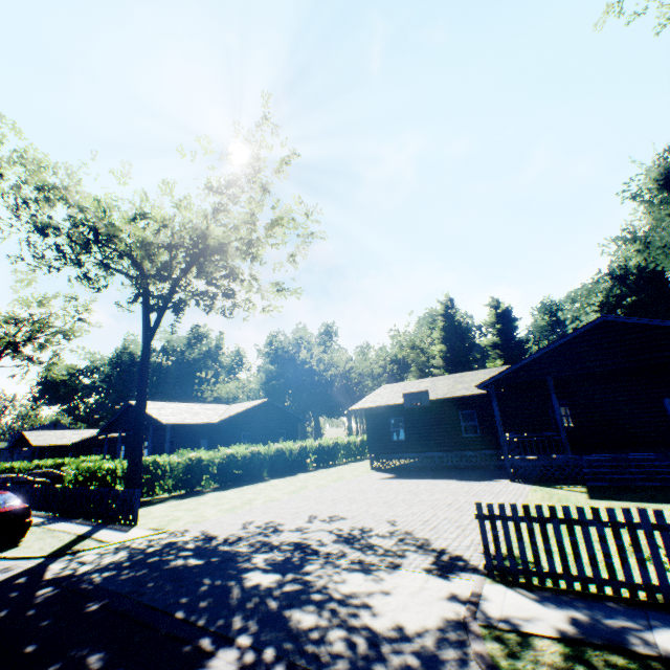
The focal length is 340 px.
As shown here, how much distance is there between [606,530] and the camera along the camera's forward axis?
8.07 m

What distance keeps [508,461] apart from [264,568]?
42.2 ft

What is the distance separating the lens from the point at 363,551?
7938mm

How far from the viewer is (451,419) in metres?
22.2

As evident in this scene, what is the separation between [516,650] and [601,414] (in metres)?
18.6

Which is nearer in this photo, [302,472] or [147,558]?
[147,558]

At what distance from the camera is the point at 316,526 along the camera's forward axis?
10.5 m

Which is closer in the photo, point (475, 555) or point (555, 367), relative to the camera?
point (475, 555)

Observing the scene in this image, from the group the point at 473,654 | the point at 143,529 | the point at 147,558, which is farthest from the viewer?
the point at 143,529

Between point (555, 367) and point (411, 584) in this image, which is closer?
point (411, 584)

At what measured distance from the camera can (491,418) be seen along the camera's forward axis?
20.9m

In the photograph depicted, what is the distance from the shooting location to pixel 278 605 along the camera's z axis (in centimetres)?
553

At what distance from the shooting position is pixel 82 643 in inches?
195

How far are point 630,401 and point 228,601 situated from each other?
20.8 meters

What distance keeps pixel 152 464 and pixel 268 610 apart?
54.5ft

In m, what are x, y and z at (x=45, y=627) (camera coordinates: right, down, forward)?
(-4.74, 4.79, 5.48)

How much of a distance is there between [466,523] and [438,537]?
1.49m

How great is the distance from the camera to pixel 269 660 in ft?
13.8

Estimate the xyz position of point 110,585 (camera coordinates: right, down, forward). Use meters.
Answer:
(-4.67, 5.21, 6.96)

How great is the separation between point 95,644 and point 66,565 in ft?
16.5

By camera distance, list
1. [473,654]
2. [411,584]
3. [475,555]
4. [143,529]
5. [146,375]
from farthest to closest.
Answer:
1. [146,375]
2. [143,529]
3. [475,555]
4. [411,584]
5. [473,654]

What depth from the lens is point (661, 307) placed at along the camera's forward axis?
84.7 ft

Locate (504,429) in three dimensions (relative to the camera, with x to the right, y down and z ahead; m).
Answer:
(10.28, 5.76, 20.38)
